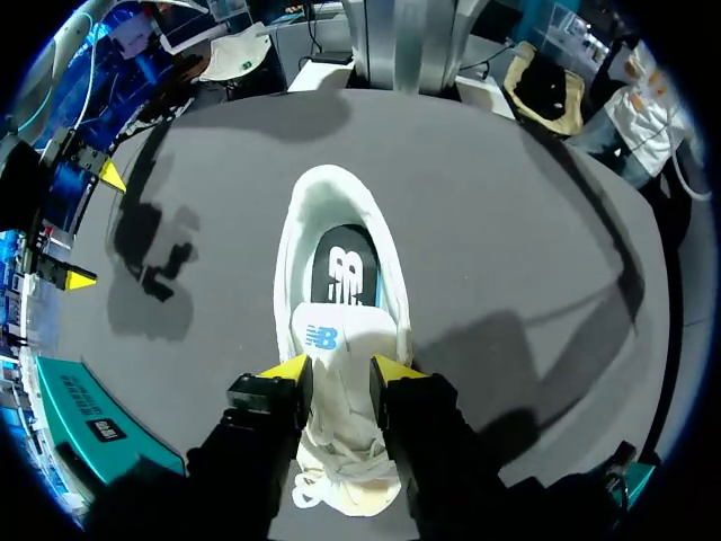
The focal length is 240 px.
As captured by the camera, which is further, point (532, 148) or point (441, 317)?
point (532, 148)

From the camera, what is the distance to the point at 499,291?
218mm

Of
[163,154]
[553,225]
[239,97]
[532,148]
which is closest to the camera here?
[553,225]

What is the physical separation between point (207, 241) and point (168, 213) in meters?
0.117

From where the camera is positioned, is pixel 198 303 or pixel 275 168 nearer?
pixel 198 303

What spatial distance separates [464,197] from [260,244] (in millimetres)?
241

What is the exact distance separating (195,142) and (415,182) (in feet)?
1.276

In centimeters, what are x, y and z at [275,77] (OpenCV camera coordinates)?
(-68.1, -170.4, 151.7)

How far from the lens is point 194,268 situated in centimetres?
25.1

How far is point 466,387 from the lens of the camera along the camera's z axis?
0.195 metres

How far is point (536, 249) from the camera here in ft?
0.741

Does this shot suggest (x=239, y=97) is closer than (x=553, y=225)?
No

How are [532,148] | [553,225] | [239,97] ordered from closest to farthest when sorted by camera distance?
[553,225]
[532,148]
[239,97]

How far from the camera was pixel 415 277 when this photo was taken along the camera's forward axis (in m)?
0.229

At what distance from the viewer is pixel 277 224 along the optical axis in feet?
0.841

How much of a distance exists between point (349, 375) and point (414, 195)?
0.678 ft

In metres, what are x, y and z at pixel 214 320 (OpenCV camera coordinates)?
(-0.154, 0.057, 0.232)

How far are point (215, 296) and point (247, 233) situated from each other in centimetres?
8.2

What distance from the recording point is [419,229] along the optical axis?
24.3 cm

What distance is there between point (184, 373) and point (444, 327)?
11.85 inches

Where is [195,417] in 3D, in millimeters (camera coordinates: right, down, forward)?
(-190, 179, 200)

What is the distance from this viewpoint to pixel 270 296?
0.770ft

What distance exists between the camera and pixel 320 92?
324 mm
